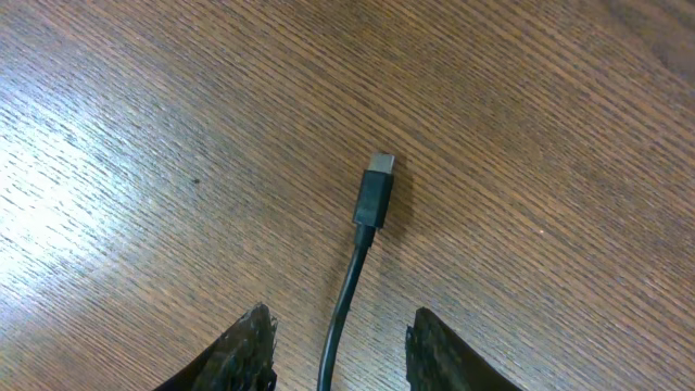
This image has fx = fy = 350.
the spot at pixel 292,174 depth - 127mm
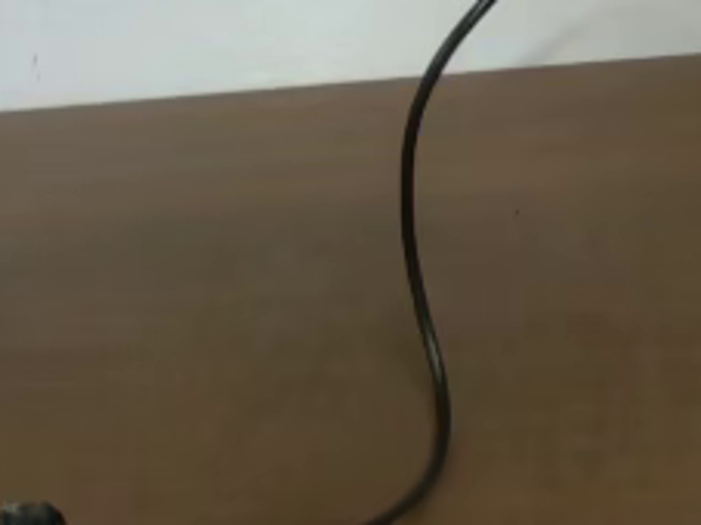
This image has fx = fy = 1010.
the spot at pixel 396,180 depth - 519mm
